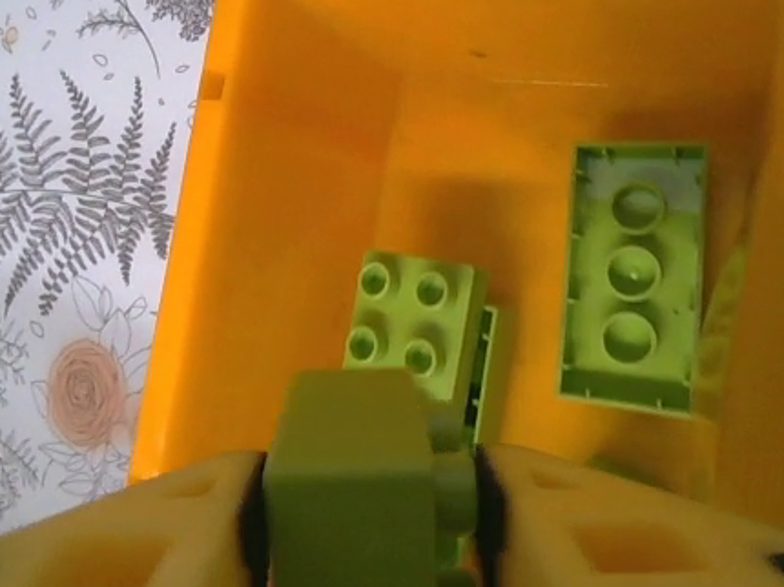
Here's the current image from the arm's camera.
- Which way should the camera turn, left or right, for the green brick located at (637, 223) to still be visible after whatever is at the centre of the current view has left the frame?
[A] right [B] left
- A
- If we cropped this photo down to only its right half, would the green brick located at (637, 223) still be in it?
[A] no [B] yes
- B
